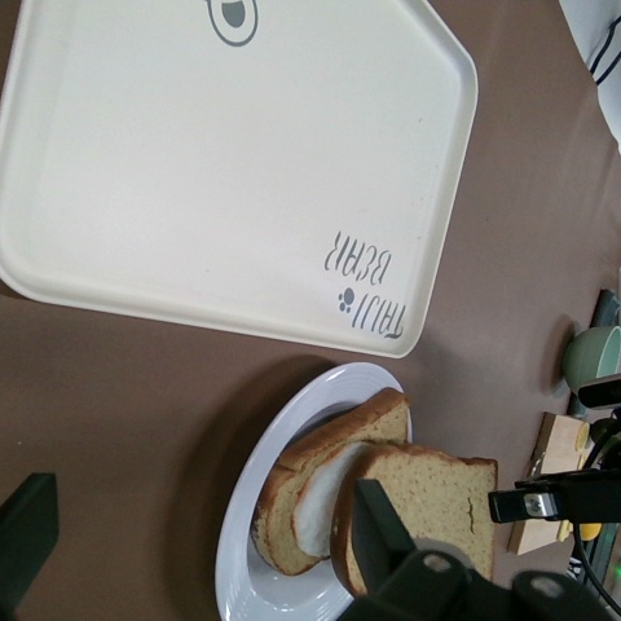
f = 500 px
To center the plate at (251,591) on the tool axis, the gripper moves 2 cm to the right and 13 cm down.
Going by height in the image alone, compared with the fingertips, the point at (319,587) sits lower.
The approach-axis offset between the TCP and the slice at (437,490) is 20 cm.
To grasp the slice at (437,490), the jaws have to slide right.
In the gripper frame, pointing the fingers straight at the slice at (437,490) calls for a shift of 16 cm to the right and 8 cm down.
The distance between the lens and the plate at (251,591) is 33 cm.
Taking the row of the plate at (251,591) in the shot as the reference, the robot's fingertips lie above it.
